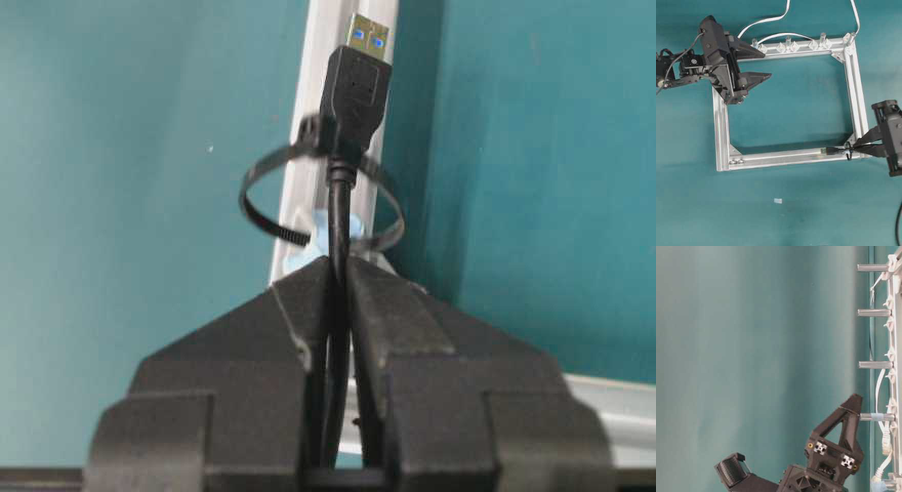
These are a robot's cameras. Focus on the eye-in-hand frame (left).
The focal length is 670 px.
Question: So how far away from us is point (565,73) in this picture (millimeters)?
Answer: 258

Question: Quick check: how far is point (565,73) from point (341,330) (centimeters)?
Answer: 17.5

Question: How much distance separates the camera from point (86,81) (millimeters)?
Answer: 248

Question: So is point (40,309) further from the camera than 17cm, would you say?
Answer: Yes

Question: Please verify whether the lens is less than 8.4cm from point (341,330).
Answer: No

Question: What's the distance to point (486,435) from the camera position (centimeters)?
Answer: 7.8

